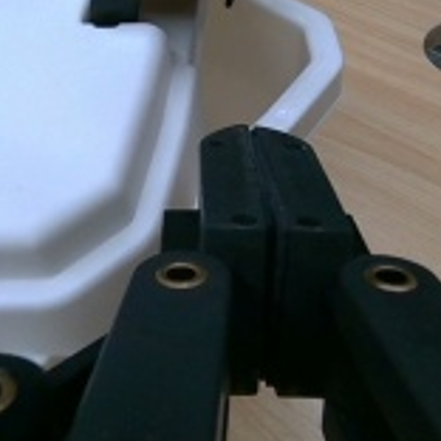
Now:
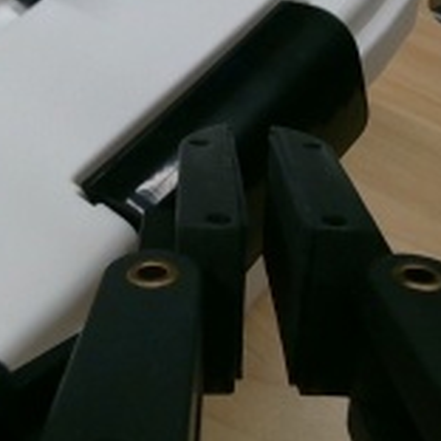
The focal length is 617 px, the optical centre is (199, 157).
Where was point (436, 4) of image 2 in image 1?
[435, 44]
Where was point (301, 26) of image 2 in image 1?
moved
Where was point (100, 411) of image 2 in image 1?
on the gripper
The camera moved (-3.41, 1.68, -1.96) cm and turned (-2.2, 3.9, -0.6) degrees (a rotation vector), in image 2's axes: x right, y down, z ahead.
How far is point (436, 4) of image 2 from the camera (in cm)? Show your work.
Same point in image 1: (435, 44)
Lens distortion: small
With the camera's turn undone = (435, 44) rotated by (2.2, -3.9, 0.6) degrees = (391, 24)
Parallax in x = 391 - 436 = -45 px
Pixels from centre = 391 - 199 = 192 px
Depth = (focal length · move right - pixels from centre · move ahead) / parallax = (617 · (-3.41) - 192 · (-1.96)) / (-45) = (-2103.97 - (-376.32)) / (-45) = -1727.65 / (-45) = 38.4 cm
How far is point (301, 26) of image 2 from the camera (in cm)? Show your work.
Same point in image 1: it moved, so can't triangulate
Estimated depth ≈ 13.6 cm
